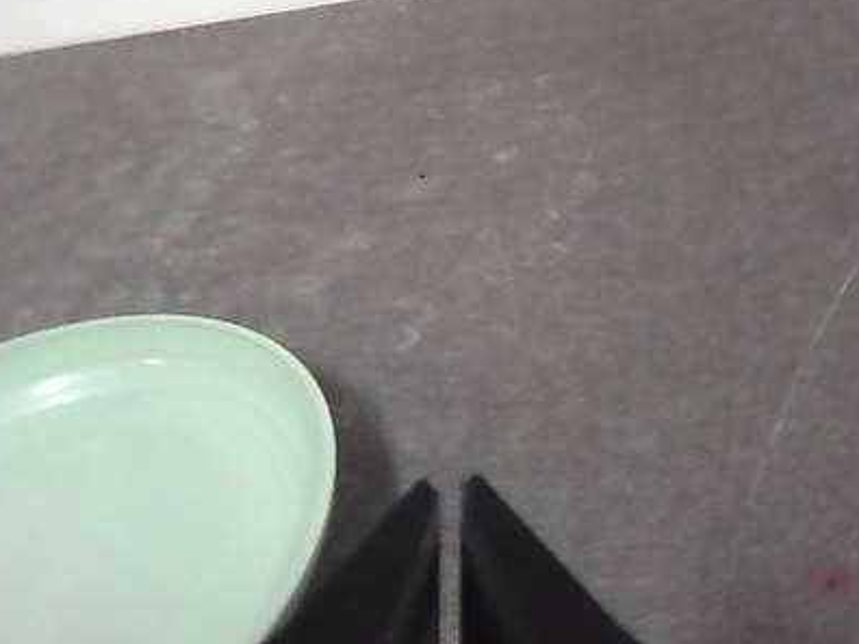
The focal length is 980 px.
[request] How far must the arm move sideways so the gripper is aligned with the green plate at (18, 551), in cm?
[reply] About 12.9 centimeters to the left.
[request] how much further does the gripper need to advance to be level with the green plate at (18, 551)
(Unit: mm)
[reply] About 143 millimeters, forward only.
